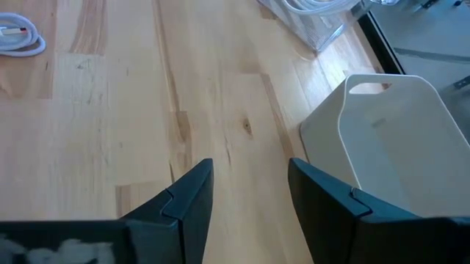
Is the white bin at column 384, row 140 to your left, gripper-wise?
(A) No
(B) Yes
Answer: A
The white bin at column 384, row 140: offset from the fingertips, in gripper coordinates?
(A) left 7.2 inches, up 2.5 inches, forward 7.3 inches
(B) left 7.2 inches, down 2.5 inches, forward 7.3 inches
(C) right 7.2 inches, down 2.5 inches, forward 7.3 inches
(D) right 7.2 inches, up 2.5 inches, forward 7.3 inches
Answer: C
